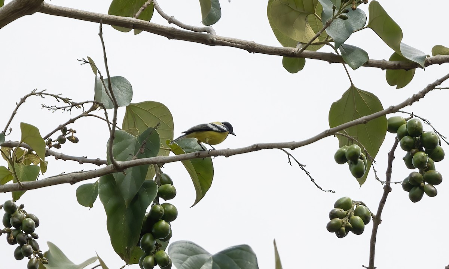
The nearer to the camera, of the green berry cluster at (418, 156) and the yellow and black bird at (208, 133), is the green berry cluster.
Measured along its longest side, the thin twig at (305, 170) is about 106 mm.
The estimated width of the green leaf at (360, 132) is 101 mm.
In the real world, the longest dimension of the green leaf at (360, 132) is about 170 mm.
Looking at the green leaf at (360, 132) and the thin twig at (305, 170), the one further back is the green leaf.
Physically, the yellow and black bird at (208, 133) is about 132 mm in length.
